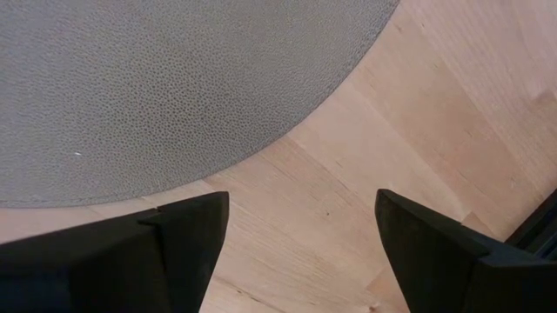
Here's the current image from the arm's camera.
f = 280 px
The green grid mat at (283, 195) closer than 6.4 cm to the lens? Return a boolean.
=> Green grid mat not found.
Depth reading at the spot at pixel (121, 163)? In centimetres, please. Number only.
=> 14.3
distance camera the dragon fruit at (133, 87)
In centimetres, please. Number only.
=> Not in this picture.
At which pixel can you see a grey mat, and how far away, in centimetres?
=> (157, 88), 13.7 cm
How far off is the spot at pixel (459, 163) from the spot at pixel (191, 235)? In centimetres, please. Number only.
=> 19.3
